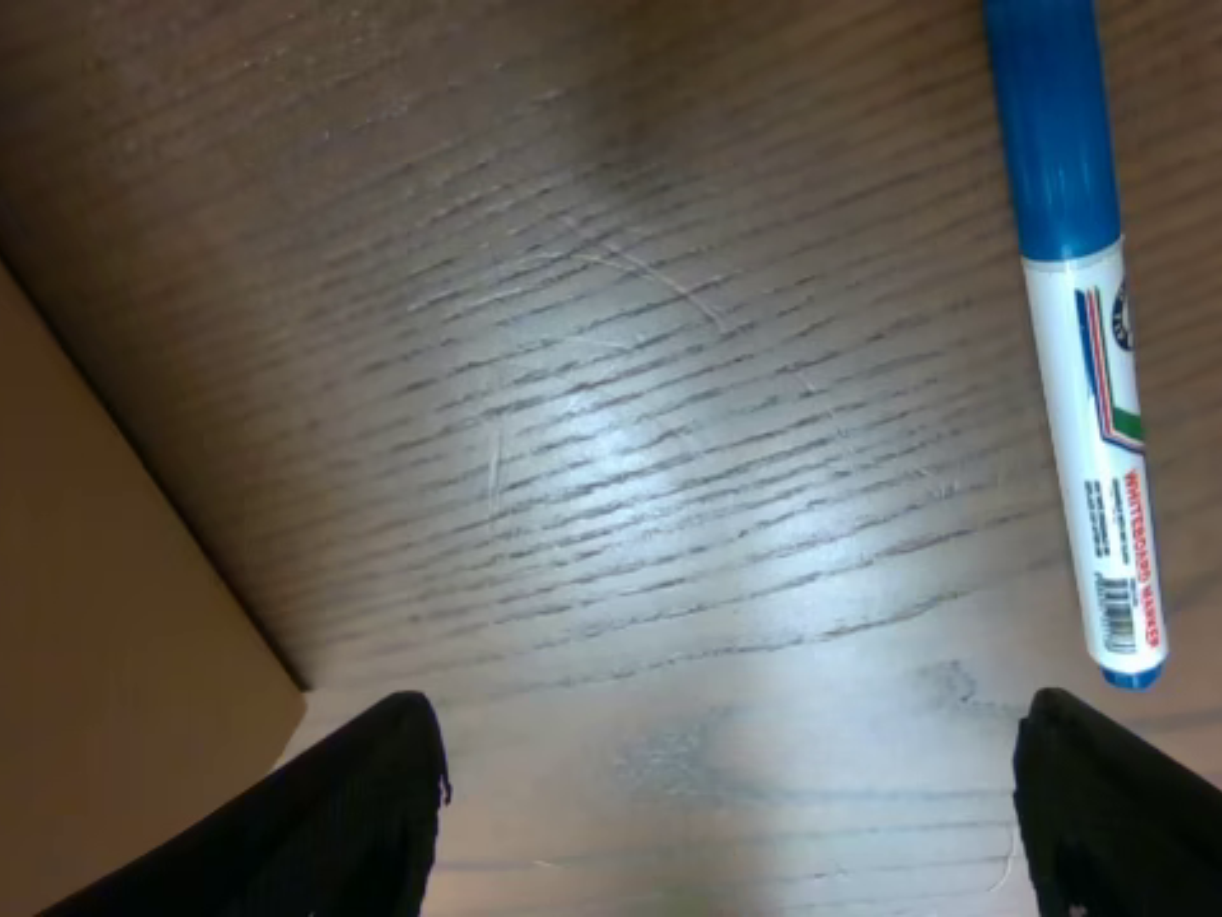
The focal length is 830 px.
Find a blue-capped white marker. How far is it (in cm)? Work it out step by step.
Position in the image: (1085, 271)
Edge pixels: (1040, 348), (1130, 335)
Span in pixels = sqrt((1130 - 1040)^2 + (348 - 335)^2) = 91 px
Physical span ≈ 1.4 cm
Distance from the camera = focal length * physical span / span in pixels = 830 * 1.4 / 91 = 12.8 cm
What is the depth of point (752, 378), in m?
0.154
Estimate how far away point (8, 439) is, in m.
0.140
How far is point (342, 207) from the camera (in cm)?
13.9
